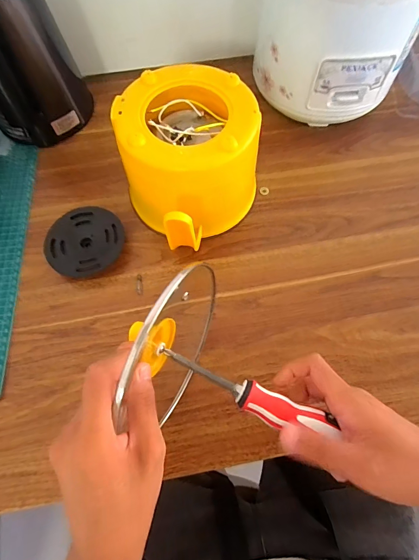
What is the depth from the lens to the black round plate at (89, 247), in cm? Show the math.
Edges: (44, 242), (125, 242)
Real size across the view ≈ 10.1 cm
Apparent size = 125 - 44 = 81 px
Focal length ≈ 320 px
Depth = focal length * real size / apparent size = 320 * 10.1 / 81 = 39.9 cm
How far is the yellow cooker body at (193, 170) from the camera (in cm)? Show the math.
Edges: (194, 64), (194, 250)
Real size across the view ≈ 22.2 cm
Apparent size = 250 - 64 = 186 px
Depth = focal length * real size / apparent size = 320 * 22.2 / 186 = 38.2 cm
